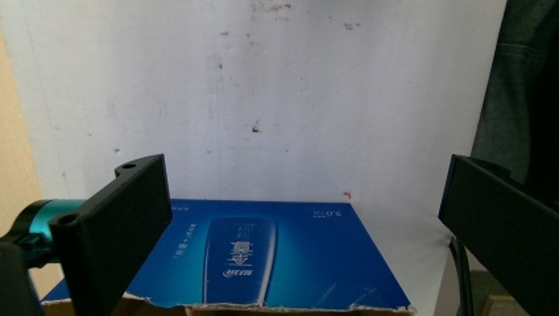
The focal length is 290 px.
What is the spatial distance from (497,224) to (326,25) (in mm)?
262

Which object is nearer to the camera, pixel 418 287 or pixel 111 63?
pixel 111 63

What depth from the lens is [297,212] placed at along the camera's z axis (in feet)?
1.046

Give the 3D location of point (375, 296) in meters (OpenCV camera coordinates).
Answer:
(0.068, 0.099, 0.203)

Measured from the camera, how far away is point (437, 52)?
0.304 meters

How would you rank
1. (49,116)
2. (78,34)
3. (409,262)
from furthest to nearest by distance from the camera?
(409,262), (49,116), (78,34)

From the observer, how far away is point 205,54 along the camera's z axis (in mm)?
292

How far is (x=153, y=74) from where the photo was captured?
0.295m

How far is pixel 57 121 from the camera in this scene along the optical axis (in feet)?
0.998

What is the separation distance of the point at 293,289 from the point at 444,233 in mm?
266

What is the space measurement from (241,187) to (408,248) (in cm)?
23.3

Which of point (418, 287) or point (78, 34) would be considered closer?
point (78, 34)

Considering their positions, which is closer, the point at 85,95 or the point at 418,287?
the point at 85,95

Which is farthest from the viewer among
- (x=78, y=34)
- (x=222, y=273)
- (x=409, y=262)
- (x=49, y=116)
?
(x=409, y=262)

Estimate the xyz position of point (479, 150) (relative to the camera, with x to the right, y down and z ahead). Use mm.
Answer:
(289, -11, 412)

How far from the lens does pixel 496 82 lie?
15.32 inches

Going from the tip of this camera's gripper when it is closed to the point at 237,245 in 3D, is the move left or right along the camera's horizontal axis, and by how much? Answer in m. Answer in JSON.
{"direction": "left", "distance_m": 0.047}

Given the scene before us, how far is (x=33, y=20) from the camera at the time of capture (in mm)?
276

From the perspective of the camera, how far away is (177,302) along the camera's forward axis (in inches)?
7.47

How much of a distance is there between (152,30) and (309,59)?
160 mm

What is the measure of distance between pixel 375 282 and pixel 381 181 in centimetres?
15.3

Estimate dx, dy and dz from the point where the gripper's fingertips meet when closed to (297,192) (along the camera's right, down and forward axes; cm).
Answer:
(1.1, 3.4, 23.0)

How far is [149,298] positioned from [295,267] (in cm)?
10.8

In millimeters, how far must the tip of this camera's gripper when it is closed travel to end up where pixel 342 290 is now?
134

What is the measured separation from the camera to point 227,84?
11.90 inches

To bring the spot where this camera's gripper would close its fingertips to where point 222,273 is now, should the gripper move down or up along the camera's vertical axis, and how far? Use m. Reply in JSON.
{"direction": "down", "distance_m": 0.080}

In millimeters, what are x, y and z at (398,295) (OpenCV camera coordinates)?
(86, 99, 205)
